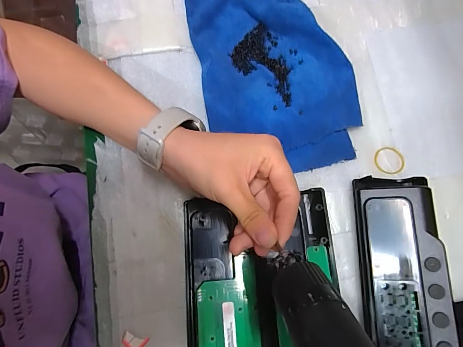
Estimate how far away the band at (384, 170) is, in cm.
32.2
